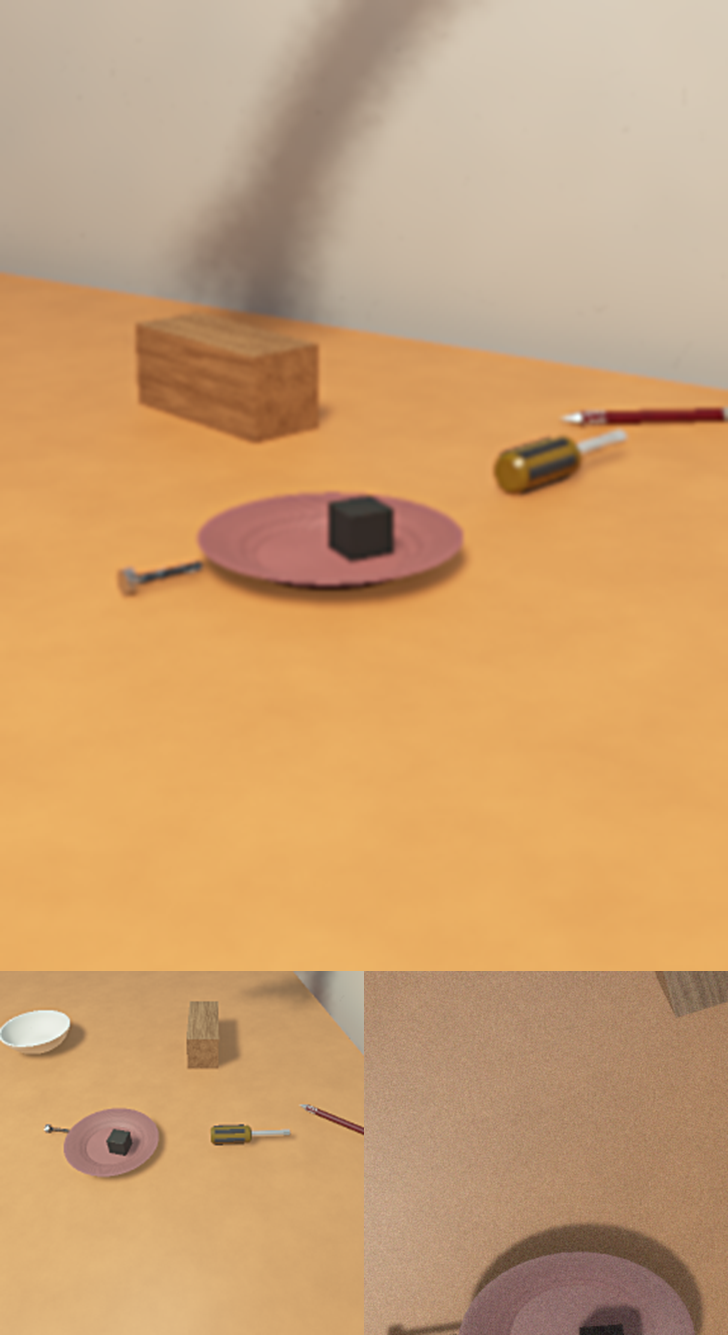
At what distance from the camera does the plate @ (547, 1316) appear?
49.5 cm.
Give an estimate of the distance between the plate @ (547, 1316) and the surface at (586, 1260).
5.3 cm.
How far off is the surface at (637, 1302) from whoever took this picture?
48.6 cm.
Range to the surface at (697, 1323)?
50.4 cm.
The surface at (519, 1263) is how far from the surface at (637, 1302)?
7.3 cm.
